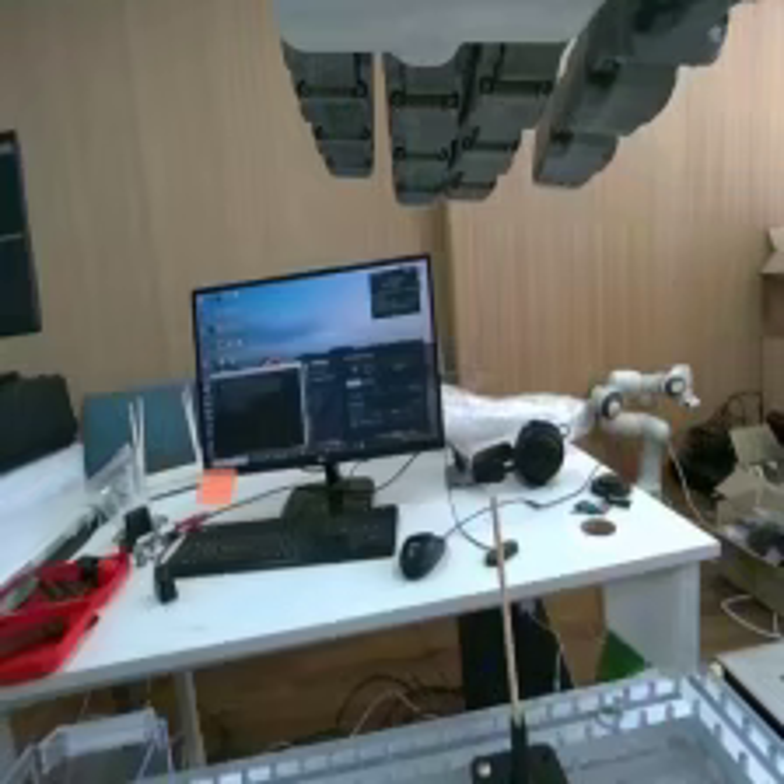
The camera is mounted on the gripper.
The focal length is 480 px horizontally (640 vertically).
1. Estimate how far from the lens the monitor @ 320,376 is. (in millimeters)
1032
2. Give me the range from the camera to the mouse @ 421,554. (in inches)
30
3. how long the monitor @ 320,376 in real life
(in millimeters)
526
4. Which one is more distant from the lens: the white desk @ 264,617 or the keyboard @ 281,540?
keyboard
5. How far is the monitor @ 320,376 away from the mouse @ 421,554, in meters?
0.40
